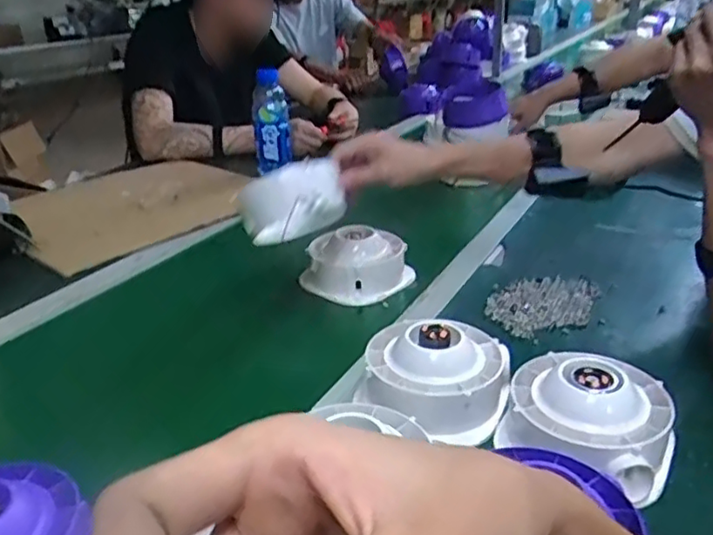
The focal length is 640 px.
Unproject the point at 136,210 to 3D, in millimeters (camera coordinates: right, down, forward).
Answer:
(-378, -98, 1099)

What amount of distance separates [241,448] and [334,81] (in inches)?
79.23

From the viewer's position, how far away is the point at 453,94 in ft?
3.998

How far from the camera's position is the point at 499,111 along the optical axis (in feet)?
3.669

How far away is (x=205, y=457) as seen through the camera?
0.157 meters

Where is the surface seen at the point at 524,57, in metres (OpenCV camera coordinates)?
(0.621, -0.775, 2.369)

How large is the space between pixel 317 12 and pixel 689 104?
187.6cm

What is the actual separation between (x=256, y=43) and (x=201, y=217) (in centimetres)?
61.9

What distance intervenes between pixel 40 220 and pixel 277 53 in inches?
31.98

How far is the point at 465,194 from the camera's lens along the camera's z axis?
3.979 ft

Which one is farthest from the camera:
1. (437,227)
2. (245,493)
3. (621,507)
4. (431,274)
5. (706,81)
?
(431,274)

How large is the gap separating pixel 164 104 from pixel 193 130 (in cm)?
10.6

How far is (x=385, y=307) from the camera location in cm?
81.4

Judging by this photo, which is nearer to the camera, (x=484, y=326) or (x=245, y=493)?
(x=245, y=493)

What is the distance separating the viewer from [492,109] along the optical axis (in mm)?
1120

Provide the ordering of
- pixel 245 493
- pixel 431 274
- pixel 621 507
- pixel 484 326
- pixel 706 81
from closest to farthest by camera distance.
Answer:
pixel 245 493 < pixel 621 507 < pixel 706 81 < pixel 484 326 < pixel 431 274

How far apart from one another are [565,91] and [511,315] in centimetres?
92.0

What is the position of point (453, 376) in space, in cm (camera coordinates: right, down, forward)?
(8.7, 9.8, 57.4)

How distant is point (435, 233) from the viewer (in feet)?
4.561

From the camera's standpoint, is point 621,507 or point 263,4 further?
point 263,4

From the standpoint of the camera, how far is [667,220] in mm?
941

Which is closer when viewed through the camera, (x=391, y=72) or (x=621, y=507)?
(x=621, y=507)

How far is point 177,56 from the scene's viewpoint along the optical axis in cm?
149.0
